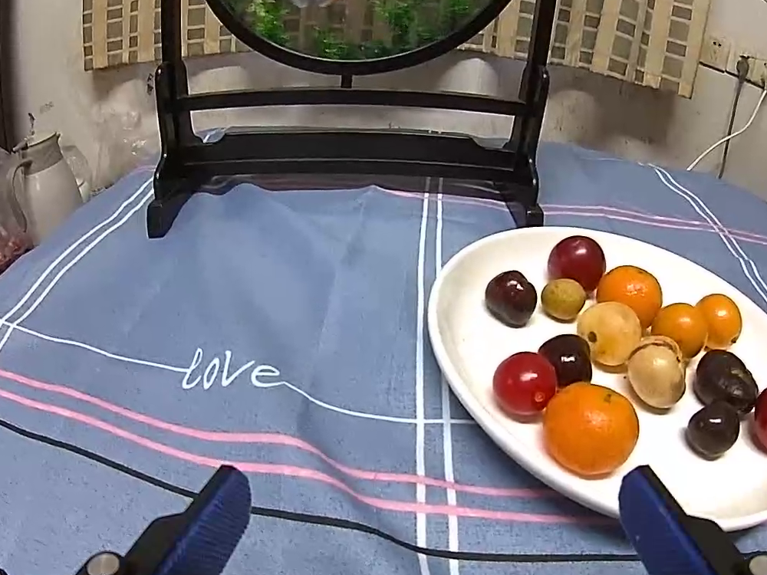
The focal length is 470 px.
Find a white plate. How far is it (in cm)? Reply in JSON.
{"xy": [745, 487], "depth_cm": 20.1}
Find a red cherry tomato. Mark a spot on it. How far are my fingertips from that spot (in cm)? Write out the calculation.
Where the fingertips would meet: pixel (431, 458), depth ≈ 13.1 cm
Red cherry tomato: pixel (524, 379), depth ≈ 21.5 cm
Ahead = object depth − fingertip depth = 21.5 − 13.1 = 8.4 cm
Right of the fingertips ≈ 4.2 cm
Down from the fingertips ≈ -1.4 cm
Total distance = √(ahead² + right² + down²) = √(8.4² + 4.2² + (-1.4)²) = 9.5 cm
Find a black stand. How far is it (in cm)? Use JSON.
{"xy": [481, 169], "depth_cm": 43.2}
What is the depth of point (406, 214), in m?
0.410
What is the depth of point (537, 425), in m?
0.224
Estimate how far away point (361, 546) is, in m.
0.171
